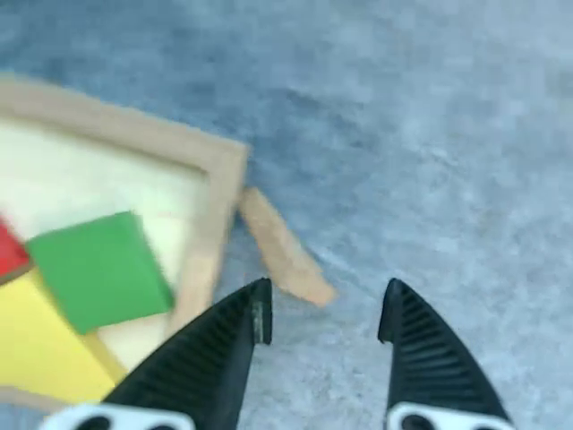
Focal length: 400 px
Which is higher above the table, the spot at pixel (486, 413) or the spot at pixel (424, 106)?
It's the spot at pixel (486, 413).
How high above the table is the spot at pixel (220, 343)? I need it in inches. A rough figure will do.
It's 2 inches up.
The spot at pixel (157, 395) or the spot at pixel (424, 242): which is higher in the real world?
It's the spot at pixel (157, 395).
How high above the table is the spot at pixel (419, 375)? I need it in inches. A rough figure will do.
Its height is 2 inches.
